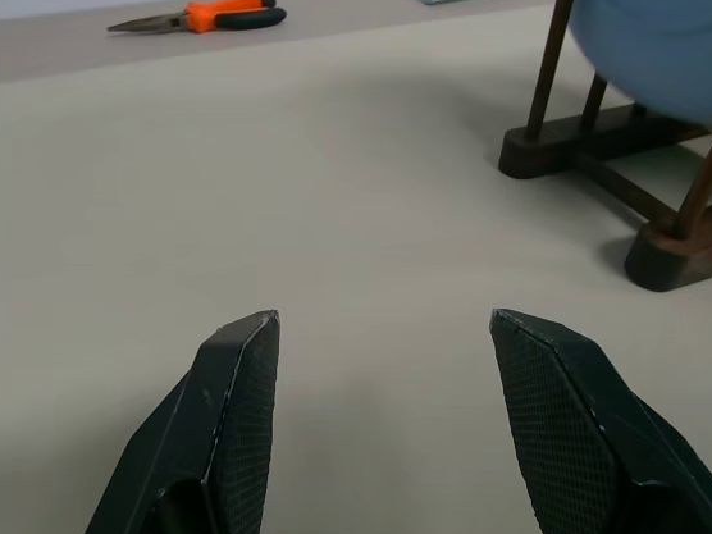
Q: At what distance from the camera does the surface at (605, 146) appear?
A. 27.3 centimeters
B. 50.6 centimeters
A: A. 27.3 centimeters
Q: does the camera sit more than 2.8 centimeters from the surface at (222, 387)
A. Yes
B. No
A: A. Yes
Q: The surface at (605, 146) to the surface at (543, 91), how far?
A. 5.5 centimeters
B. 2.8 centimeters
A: A. 5.5 centimeters
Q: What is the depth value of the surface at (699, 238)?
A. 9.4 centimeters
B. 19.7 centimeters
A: B. 19.7 centimeters
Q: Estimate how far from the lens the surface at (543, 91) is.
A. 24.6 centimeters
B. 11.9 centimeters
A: A. 24.6 centimeters
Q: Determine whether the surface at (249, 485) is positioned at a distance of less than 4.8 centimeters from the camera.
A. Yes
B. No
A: B. No
